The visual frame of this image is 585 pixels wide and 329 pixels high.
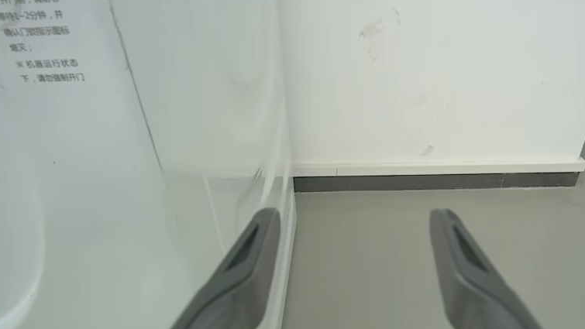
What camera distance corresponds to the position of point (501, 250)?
0.70 m

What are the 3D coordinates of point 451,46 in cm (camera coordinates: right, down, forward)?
(31.9, -24.1, 75.6)

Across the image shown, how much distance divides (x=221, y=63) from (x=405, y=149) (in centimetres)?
62.1

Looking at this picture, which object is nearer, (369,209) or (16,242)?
(16,242)

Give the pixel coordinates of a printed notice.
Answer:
(29, 23)

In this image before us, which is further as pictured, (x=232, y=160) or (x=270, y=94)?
(x=270, y=94)

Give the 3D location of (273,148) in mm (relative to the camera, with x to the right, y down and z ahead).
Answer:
(-27, -25, 599)

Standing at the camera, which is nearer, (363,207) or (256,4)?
(256,4)

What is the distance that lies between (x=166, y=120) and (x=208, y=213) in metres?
0.09

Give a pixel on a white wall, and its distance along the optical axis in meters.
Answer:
[436, 41], 0.756 meters

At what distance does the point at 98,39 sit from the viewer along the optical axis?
0.18 meters

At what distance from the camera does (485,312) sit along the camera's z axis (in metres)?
0.07

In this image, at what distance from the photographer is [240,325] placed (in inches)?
3.15

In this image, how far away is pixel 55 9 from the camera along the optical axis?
0.588ft

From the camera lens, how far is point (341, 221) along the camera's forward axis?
2.748ft

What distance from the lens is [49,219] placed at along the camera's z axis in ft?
0.78

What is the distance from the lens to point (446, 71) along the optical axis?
77.9 cm

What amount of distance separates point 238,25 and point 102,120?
0.794 ft

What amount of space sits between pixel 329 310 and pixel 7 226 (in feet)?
1.57

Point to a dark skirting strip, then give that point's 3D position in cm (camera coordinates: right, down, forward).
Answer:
(436, 182), at (34.5, 4.1, 88.5)
